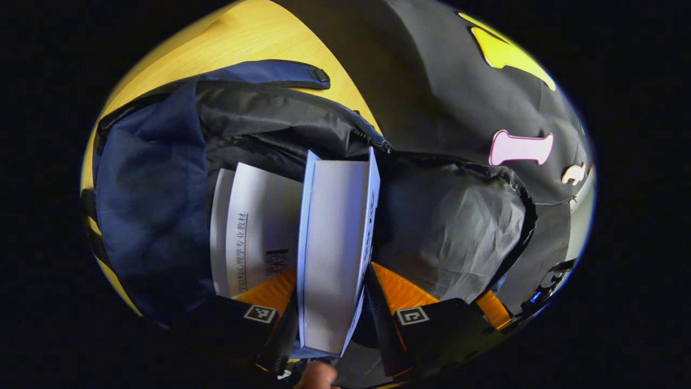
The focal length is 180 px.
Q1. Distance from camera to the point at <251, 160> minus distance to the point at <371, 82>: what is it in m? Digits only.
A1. -0.196

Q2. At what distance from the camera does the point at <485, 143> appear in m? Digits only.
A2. 0.360

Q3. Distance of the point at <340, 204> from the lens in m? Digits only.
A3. 0.087

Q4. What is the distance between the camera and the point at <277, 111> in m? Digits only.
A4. 0.104

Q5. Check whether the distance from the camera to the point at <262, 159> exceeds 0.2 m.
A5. no

